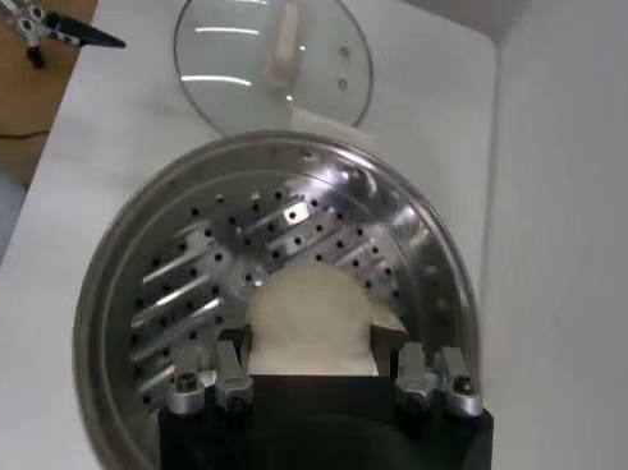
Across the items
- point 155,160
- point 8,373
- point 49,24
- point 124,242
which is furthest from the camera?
point 155,160

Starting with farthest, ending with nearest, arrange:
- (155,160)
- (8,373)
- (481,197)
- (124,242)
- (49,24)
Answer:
(481,197), (155,160), (8,373), (49,24), (124,242)

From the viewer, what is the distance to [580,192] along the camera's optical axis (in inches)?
19.57

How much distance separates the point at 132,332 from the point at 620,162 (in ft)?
1.675

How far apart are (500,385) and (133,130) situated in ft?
1.848

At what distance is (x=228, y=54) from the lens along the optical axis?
0.560m

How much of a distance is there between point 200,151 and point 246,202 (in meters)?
0.070

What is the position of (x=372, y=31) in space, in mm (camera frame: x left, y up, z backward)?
(-88, 308, -637)

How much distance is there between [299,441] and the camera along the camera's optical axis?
0.128 m

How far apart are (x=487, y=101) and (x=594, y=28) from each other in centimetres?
16.4

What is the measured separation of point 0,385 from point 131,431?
222 millimetres

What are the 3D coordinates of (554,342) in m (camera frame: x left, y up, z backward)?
(-0.270, -0.122, -0.483)

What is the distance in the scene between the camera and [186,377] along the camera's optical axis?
14.8 centimetres

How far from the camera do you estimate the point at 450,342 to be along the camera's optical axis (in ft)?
1.092

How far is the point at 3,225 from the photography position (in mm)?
842

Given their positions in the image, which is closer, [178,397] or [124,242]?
[178,397]

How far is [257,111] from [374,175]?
27.2 centimetres

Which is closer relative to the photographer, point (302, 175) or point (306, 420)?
point (306, 420)

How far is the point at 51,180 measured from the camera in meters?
0.464

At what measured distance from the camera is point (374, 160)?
0.338m

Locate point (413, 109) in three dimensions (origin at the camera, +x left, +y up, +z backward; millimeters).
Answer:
(-147, 186, -629)

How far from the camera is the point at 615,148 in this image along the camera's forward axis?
1.536 feet

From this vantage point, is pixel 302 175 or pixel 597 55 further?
pixel 597 55
